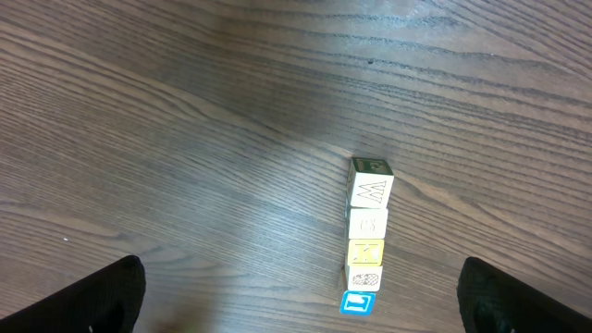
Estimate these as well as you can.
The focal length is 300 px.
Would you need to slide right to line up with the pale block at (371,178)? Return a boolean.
true
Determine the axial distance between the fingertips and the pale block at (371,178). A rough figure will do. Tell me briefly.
Something like 5 in.
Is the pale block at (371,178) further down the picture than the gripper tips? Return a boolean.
False.
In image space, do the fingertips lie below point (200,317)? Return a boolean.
False.
